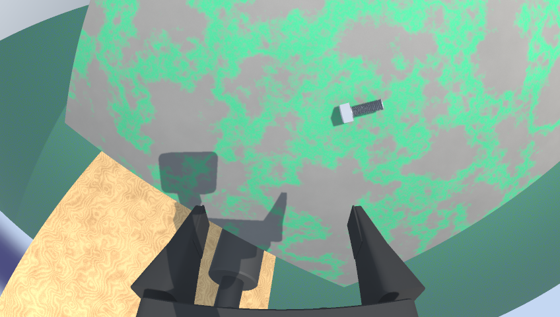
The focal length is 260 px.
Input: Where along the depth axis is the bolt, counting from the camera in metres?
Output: 0.209 m
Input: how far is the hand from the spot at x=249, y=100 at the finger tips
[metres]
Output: 0.119 m
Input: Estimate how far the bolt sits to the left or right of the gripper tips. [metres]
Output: 0.066 m to the right
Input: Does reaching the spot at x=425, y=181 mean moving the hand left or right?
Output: Right
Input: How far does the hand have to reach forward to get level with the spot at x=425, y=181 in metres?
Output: 0.095 m
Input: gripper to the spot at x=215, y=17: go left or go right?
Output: Left
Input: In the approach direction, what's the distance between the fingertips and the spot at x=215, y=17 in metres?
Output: 0.115 m
